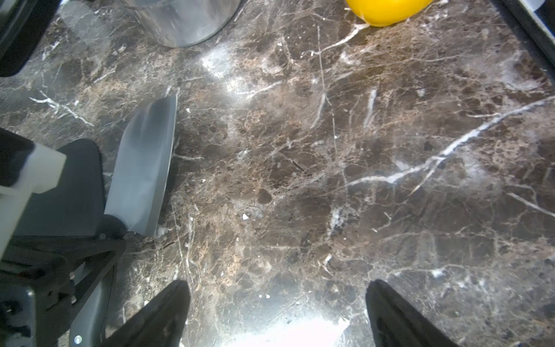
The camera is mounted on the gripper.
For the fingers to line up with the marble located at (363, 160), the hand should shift 9.1 cm to the right.
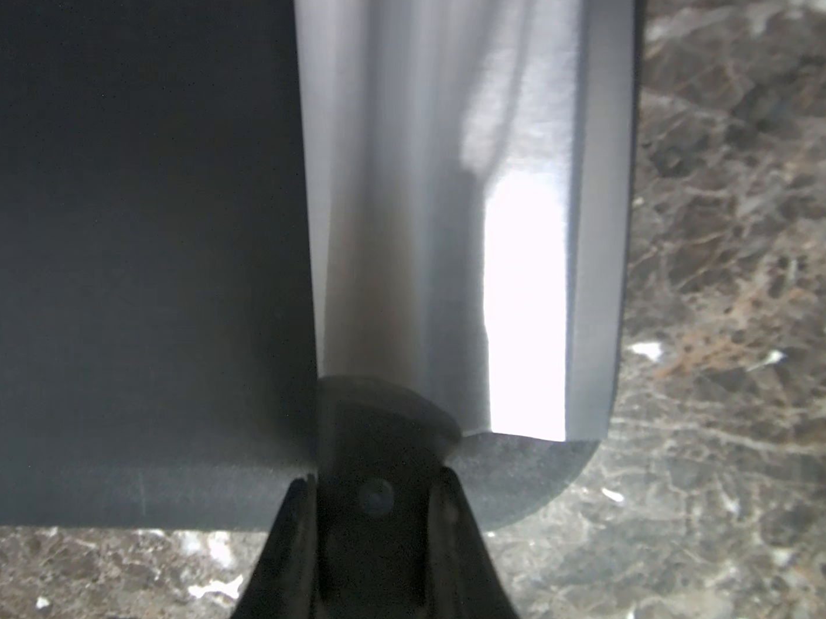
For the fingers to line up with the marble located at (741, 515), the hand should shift 10.9 cm to the right.
